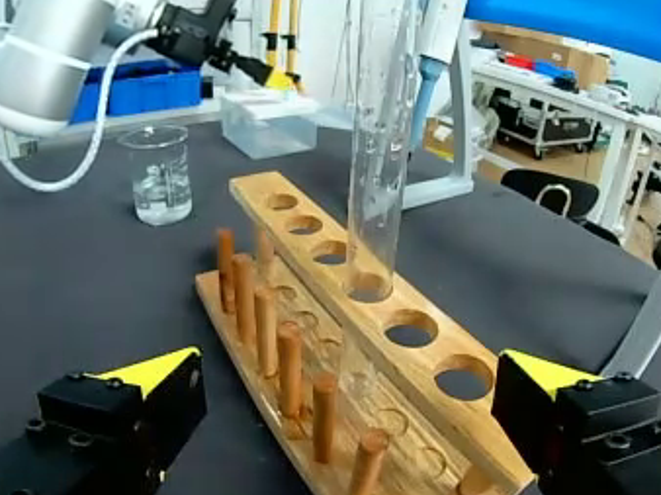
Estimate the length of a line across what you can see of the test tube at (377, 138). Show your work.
Physical size ≈ 1.9 cm
Edge pixels: (353, 137), (408, 140)
Size in the image = √((408 - 353)² + (140 - 137)²) = 55 px
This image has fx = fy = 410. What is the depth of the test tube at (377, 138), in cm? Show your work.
Depth = focal length · physical size / size in the image = 410 · 1.9 / 55 = 14.2 cm
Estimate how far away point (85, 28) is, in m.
0.295
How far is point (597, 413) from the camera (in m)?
0.058
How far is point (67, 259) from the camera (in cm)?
30.1
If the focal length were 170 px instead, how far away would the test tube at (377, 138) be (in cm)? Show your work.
Depth = focal length · physical size / size in the image = 170 · 1.9 / 55 = 5.9 cm
